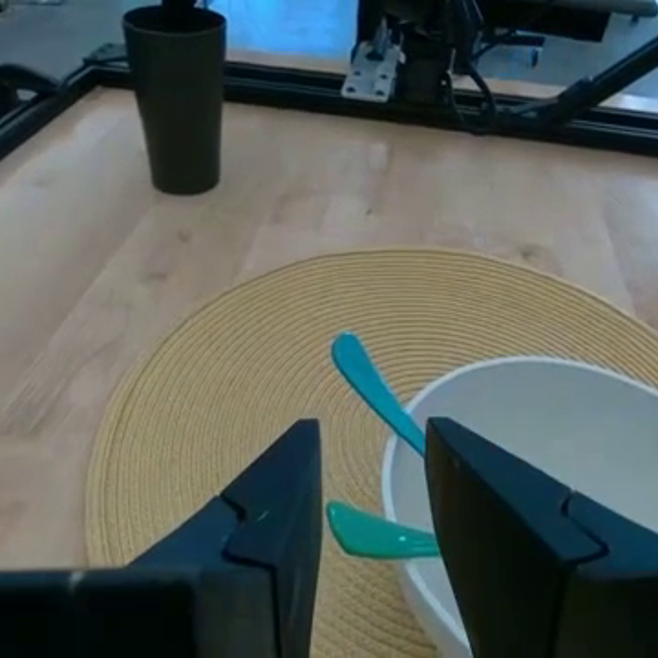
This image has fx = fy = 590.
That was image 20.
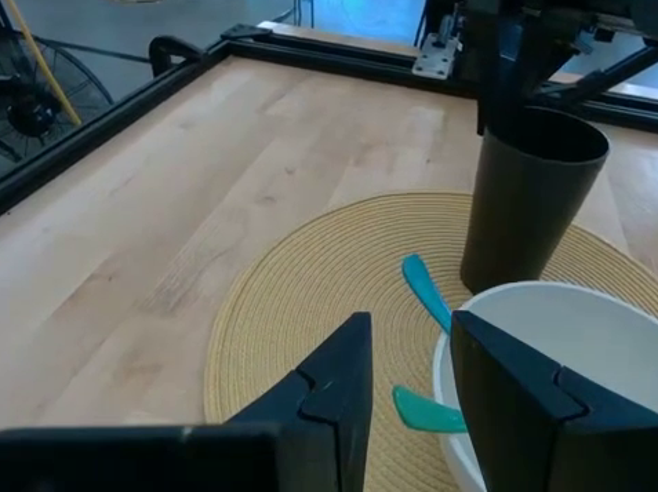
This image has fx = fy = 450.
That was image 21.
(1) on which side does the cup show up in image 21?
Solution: right
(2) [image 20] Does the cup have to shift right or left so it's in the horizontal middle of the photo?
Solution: right
